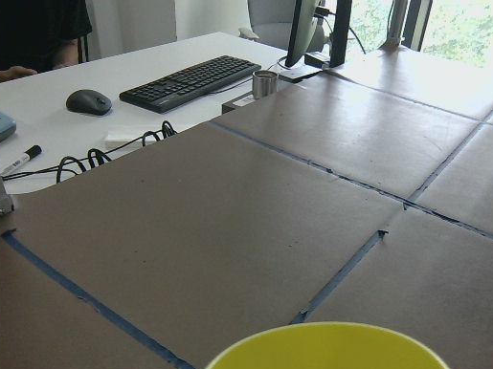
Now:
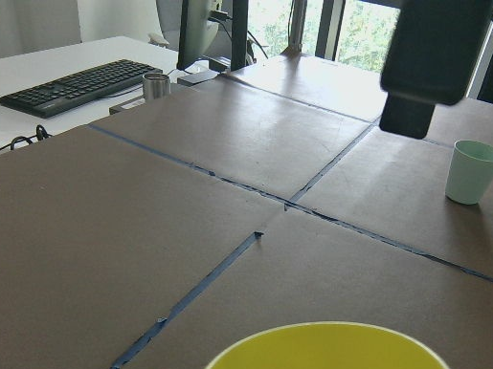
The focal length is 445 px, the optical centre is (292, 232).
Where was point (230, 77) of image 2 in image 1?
[332, 74]
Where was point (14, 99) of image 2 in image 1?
[133, 95]
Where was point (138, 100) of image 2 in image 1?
[247, 97]
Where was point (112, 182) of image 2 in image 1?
[239, 177]
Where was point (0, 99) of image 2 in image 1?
[120, 95]
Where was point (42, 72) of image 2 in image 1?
[153, 68]
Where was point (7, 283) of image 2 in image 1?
[163, 268]
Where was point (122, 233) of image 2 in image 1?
[255, 226]
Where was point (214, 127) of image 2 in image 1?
[325, 124]
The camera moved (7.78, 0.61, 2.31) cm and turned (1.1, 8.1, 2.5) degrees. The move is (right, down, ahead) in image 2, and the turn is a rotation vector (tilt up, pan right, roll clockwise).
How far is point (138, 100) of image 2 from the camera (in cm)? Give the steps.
In image 1: (247, 97)
Lens distortion: small
Without the rotation = (247, 97) rotated by (-1.1, -8.1, -2.5) degrees = (177, 106)
Disparity in x = 177 - 138 = 39 px
Pixels from centre = 177 - 292 = -115 px
Depth = (focal length * move right - pixels from centre * move ahead) / disparity = (445 * 7.78 - (-115) * 2.31) / 39 = (3462.1 - (-265.65)) / 39 = 3727.75 / 39 = 95.6 cm
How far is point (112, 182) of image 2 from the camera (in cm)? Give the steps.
In image 1: (239, 177)
Lens distortion: small
Without the rotation = (239, 177) rotated by (-1.1, -8.1, -2.5) degrees = (172, 188)
Disparity in x = 172 - 112 = 60 px
Pixels from centre = 172 - 292 = -120 px
Depth = (focal length * move right - pixels from centre * move ahead) / disparity = (445 * 7.78 - (-120) * 2.31) / 60 = (3462.1 - (-277.2)) / 60 = 3739.3 / 60 = 62.3 cm
